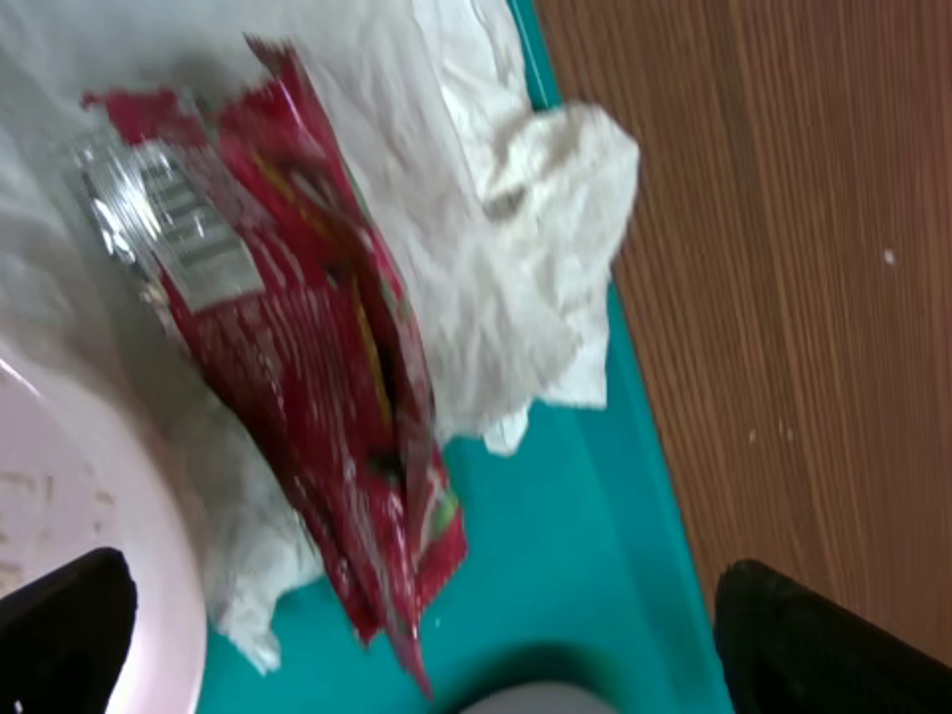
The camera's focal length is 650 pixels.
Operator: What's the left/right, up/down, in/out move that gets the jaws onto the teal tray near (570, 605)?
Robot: right by 49 mm, down by 99 mm, forward by 88 mm
